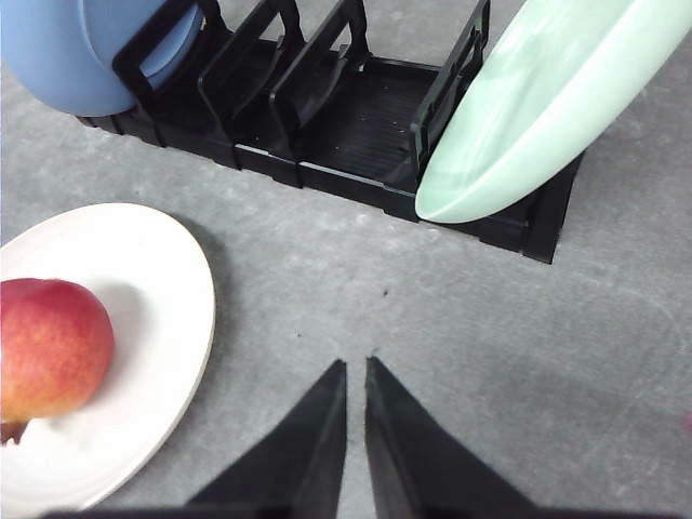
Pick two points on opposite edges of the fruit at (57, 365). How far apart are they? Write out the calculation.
Actual size ≈ 7.0 cm
Endpoints: (57, 279), (57, 415)
Size in the image = 415 - 279 = 136 px
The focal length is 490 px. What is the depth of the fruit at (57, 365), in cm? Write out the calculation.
Depth = focal length × actual size / size in the image = 490 × 7.0 / 136 = 25.2 cm
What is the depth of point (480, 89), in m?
0.297
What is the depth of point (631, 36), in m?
0.136
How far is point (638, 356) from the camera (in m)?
0.236
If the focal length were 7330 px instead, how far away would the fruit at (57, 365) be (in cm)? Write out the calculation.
Depth = focal length × actual size / size in the image = 7330 × 7.0 / 136 = 377.3 cm
